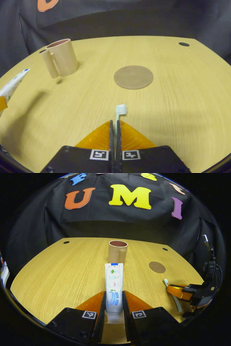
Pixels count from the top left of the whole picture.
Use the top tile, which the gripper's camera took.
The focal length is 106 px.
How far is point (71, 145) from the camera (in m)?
0.118
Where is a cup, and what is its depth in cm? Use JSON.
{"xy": [62, 58], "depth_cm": 24.9}
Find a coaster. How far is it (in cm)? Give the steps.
Position in the image: (133, 77)
Edge pixels: (113, 77), (153, 77)
Size in the image = 153 − 113 = 40 px
Physical size ≈ 9.5 cm
Distance from the camera = focal length × physical size / size in the image = 106 × 9.5 / 40 = 25.2 cm
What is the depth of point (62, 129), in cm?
14.3
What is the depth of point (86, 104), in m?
0.193
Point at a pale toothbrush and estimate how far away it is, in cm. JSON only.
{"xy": [120, 111], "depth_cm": 16.5}
